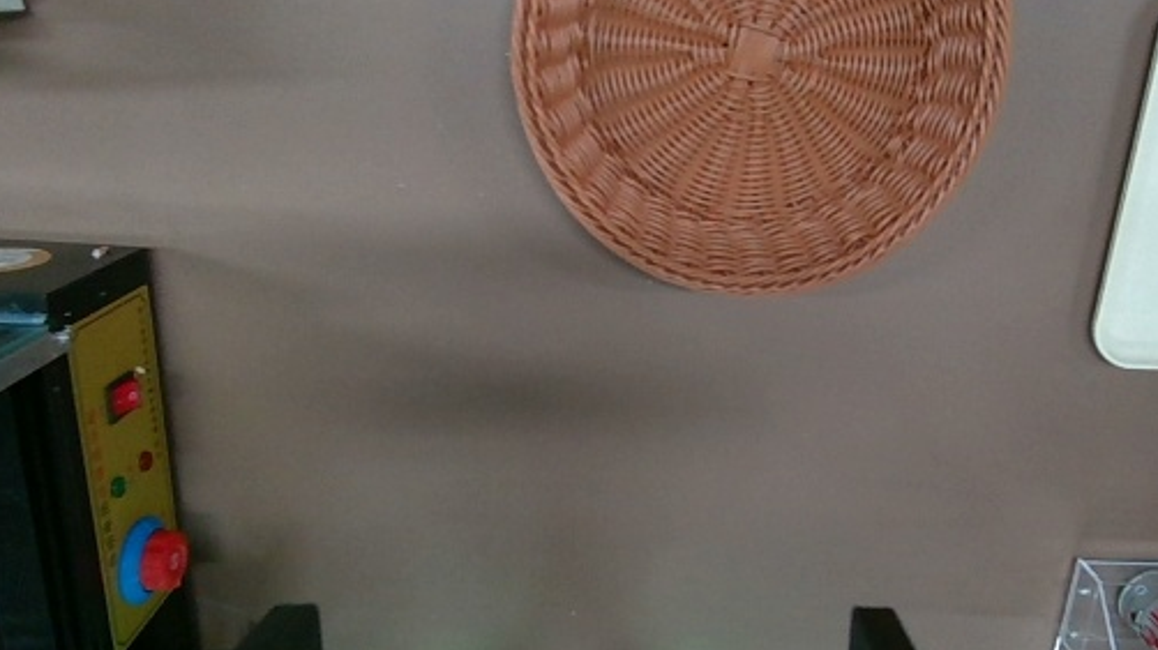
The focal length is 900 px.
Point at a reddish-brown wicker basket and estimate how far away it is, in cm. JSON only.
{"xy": [762, 12], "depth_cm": 56.0}
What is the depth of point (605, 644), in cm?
72.4
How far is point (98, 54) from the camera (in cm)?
56.3
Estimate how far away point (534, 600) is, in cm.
70.8
